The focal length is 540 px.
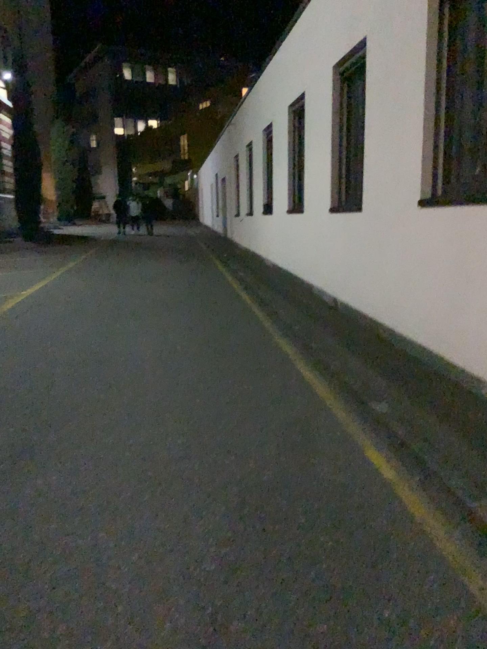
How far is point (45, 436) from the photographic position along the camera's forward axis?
3.25 meters

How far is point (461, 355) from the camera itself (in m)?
3.85

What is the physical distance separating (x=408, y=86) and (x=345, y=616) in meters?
4.03

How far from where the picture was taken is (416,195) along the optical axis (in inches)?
178

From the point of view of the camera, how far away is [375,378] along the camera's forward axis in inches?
171

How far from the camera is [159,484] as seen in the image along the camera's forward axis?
2.71 m

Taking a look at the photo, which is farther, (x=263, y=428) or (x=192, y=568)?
(x=263, y=428)

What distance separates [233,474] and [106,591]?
1.00 m

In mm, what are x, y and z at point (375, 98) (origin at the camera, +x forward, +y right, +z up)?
(4988, 1228, 2018)

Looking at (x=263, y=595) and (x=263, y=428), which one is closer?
(x=263, y=595)

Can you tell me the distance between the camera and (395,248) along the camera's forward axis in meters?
4.86

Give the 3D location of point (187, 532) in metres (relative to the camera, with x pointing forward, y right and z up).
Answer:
(2.32, -0.24, -0.92)

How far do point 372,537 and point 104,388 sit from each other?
241cm

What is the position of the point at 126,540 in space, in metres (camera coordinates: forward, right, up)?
(2.26, -0.48, -0.93)

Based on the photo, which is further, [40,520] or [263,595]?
[40,520]

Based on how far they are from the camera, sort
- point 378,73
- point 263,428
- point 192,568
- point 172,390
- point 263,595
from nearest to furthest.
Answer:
point 263,595
point 192,568
point 263,428
point 172,390
point 378,73

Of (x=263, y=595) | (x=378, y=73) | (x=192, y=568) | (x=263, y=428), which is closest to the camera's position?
(x=263, y=595)

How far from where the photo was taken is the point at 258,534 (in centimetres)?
232

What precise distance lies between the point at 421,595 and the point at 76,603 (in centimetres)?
125

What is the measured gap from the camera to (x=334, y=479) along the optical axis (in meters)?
2.83

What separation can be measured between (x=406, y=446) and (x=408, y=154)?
2561mm

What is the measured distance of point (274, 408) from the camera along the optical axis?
3.78 m

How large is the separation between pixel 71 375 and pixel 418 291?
291 cm
